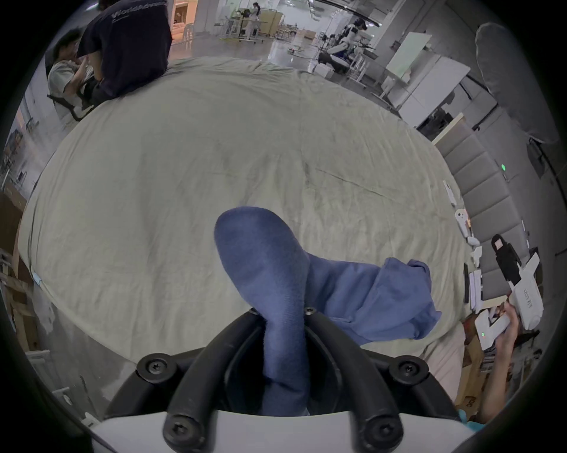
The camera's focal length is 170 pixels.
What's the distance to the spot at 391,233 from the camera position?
~32.9 centimetres
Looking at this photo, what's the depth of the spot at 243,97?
~37.7 centimetres
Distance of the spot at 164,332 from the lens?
~15.9 centimetres
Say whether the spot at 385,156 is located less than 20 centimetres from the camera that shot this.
no
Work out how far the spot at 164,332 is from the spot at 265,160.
~32.9 centimetres
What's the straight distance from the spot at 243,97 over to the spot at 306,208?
~38.3 centimetres
